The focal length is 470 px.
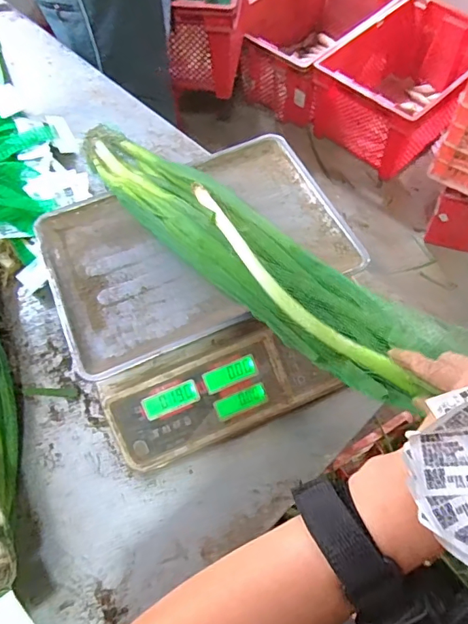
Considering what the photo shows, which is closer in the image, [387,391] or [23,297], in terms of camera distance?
[387,391]

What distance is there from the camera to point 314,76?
173.8 cm

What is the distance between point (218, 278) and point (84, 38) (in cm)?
86.5

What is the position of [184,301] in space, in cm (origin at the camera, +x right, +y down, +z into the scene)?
(-5.5, -1.1, 53.1)

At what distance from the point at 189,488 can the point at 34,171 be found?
20.37 inches

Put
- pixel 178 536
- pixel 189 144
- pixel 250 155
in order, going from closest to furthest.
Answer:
pixel 178 536
pixel 250 155
pixel 189 144

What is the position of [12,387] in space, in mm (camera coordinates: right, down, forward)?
(-268, 91, 572)

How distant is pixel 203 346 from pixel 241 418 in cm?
9.4

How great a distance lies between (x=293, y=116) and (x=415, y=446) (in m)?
2.02

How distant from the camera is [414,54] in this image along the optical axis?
203.4 cm

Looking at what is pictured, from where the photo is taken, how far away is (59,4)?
1.02 meters

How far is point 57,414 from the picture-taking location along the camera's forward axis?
58.4 centimetres

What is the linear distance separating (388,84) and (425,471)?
2307mm

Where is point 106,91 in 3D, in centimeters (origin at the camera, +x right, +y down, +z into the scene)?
(-23.3, -40.2, 86.6)

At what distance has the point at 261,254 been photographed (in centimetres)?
45.8

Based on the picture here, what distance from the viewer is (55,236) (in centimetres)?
57.7

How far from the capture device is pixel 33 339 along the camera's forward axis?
636mm

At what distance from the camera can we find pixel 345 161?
1932 mm

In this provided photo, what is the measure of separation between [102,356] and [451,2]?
2165 millimetres

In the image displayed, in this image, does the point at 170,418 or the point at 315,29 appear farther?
the point at 315,29

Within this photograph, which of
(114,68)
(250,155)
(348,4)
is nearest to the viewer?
(250,155)

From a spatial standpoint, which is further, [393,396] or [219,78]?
[219,78]

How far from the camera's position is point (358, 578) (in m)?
0.21
